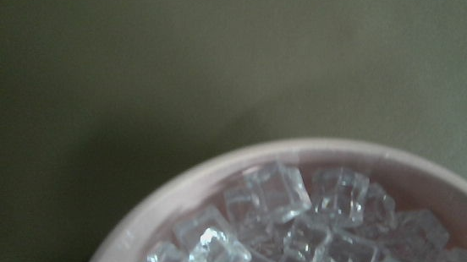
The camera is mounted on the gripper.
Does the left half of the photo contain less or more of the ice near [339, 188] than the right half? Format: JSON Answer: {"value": "less"}
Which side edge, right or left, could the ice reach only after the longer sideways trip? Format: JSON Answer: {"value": "left"}
